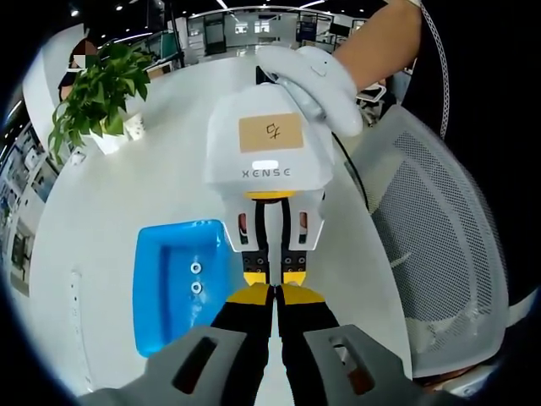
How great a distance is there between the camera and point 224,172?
71 millimetres

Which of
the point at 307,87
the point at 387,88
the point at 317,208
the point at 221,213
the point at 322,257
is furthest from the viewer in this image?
the point at 387,88

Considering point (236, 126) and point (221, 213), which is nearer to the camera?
point (236, 126)

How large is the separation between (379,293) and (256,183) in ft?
0.777

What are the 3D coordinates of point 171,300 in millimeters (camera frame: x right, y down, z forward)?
(-137, 129, 183)

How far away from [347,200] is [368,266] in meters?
0.114

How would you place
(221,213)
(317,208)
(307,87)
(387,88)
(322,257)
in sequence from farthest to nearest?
(387,88) > (221,213) > (322,257) > (317,208) > (307,87)

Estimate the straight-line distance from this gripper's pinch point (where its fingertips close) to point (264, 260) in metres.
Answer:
0.040

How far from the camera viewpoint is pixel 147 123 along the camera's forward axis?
1.492 ft

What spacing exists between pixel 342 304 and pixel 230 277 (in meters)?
0.150

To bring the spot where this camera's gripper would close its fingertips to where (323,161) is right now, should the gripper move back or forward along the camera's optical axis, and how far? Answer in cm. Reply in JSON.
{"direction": "back", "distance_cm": 4.3}

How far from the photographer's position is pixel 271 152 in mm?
68

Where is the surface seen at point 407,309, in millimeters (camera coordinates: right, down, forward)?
(214, 171, 189)

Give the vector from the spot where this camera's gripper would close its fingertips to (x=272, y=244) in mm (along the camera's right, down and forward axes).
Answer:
(-6, -4, 124)

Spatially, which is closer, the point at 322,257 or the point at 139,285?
the point at 139,285

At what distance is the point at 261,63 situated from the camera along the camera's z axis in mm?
67

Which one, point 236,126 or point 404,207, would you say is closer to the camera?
point 236,126

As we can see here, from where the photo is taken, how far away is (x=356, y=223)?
0.841 feet

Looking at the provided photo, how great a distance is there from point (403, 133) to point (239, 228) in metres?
0.296

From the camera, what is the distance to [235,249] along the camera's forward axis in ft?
0.499

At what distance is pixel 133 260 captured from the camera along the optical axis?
8.30 inches

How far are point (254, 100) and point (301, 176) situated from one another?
0.040m

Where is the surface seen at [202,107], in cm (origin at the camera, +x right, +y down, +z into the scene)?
(-22.9, -30.5, 47.8)

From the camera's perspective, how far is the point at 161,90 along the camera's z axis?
682mm

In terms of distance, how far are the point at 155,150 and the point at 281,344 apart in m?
0.468

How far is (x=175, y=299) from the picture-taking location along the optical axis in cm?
18.5

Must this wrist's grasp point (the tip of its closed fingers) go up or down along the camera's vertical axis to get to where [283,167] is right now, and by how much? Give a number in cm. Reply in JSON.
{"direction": "up", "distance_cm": 7.2}
